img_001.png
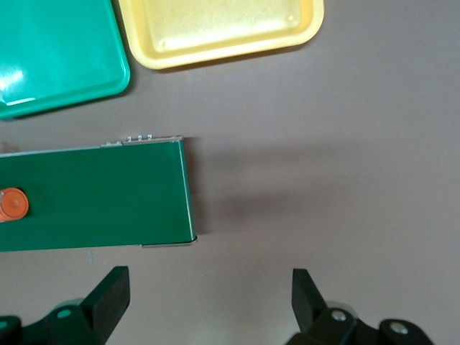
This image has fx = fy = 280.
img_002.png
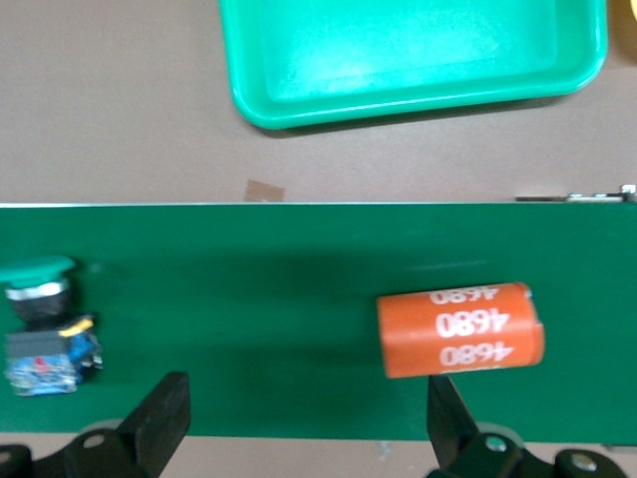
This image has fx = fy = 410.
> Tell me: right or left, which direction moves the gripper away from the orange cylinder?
left
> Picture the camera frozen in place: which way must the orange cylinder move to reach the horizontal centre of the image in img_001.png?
right
